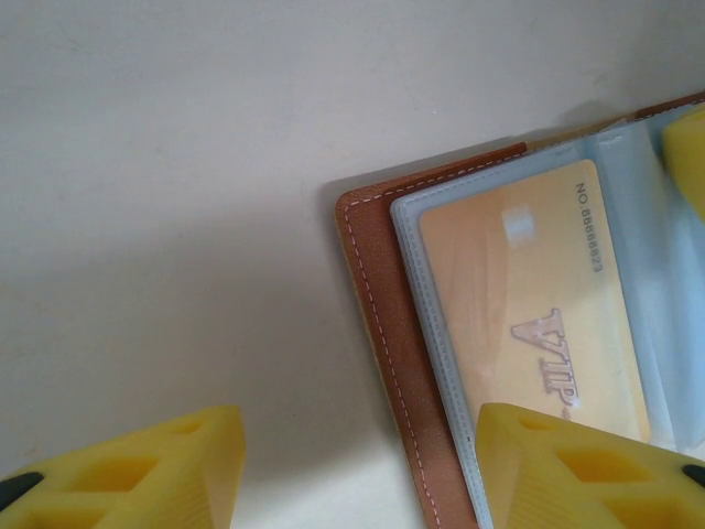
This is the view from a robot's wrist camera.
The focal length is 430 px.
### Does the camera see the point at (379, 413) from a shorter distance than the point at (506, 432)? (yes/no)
No.

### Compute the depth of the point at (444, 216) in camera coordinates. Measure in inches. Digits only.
4.2

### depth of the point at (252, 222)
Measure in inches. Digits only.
4.2

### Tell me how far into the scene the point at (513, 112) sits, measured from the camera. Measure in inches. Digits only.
4.9

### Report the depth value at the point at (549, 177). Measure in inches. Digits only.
4.5

